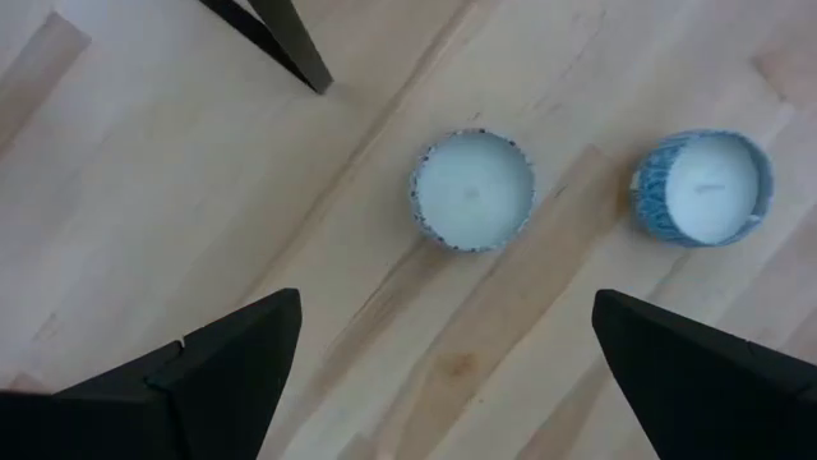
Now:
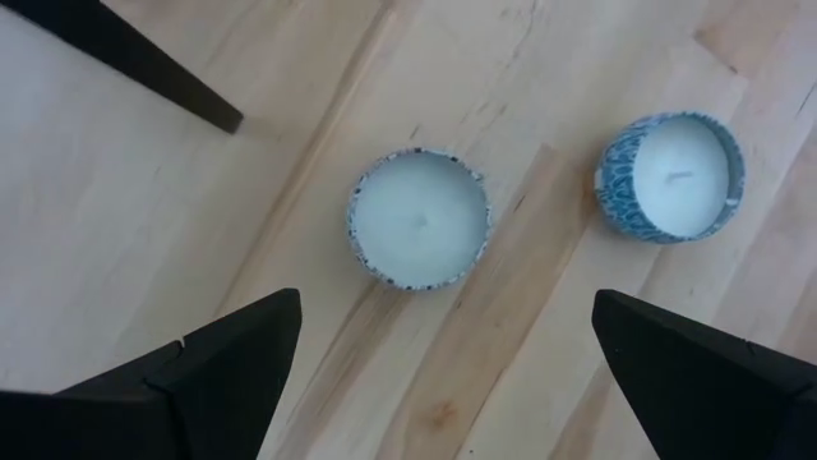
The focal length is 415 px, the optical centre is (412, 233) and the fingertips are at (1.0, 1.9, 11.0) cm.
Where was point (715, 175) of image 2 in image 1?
[744, 191]
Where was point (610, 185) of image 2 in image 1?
[645, 187]
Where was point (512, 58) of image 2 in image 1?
[575, 59]
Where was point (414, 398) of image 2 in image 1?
[438, 348]
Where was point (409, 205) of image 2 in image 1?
[465, 178]
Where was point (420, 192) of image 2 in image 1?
[477, 168]
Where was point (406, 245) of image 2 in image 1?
[458, 212]
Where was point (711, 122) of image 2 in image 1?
[748, 143]
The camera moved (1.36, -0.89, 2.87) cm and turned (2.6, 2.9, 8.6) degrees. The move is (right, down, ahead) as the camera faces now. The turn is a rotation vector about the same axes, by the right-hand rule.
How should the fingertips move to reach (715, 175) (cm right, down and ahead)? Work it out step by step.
Same point in image 1: (744, 191)
Lens distortion: small
Corrected for the turn = (744, 191) rotated by (-2.6, -2.9, -8.6) degrees = (701, 166)
Disparity in x = 701 − 715 = -14 px
Pixels from centre = 701 − 412 = 289 px
Depth = (focal length × move right − pixels from centre × move ahead) / disparity = (415 × 1.36 − 289 × 2.87) / (-14) = (564.4 − 829.43) / (-14) = -265.03 / (-14) = 18.9 cm
Right of the camera ≈ 14.0 cm
Down from the camera ≈ -2.7 cm
Offset = (right, down, depth) − fingertips = (14.0, -2.7, 18.9) − (1.0, 1.9, 11.0) = (13.0, -4.6, 7.9) cm
Between the fingers? no
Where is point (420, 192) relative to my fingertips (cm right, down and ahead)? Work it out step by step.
Same point in image 1: (477, 168)
Lens distortion: small
Corrected for the turn = (477, 168) rotated by (-2.6, -2.9, -8.6) degrees = (446, 180)
Disparity in x = 446 − 420 = 26 px
Pixels from centre = 446 − 412 = 34 px
Depth = (focal length × move right − pixels from centre × move ahead) / disparity = (415 × 1.36 − 34 × 2.87) / 26 = (564.4 − 97.58) / 26 = 466.82 / 26 = 18.0 cm
Right of the camera = (x − centre x) × depth / focal length = (420 − 412) × 18.0 / 415 = 0.3 cm
Down from the camera = (y − centre y) × depth / focal length = (192 − 233) × 18.0 / 415 = -1.8 cm
Offset = (right, down, depth) − fingertips = (0.3, -1.8, 18.0) − (1.0, 1.9, 11.0) = (-0.7, -3.7, 7.0) cm
Between the fingers? no
